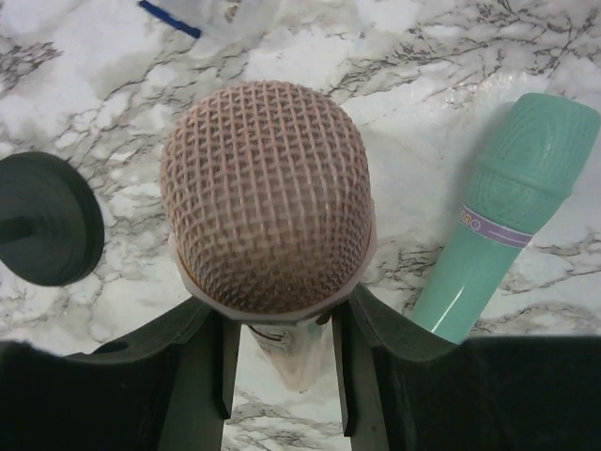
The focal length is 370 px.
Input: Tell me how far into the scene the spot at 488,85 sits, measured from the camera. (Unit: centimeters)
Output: 19.9 centimeters.
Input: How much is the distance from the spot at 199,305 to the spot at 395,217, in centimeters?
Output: 15.7 centimeters.
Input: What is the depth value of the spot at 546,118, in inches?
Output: 6.4 inches.
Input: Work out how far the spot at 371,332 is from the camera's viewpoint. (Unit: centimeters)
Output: 8.1 centimeters.
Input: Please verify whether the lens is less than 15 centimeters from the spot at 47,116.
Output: No.
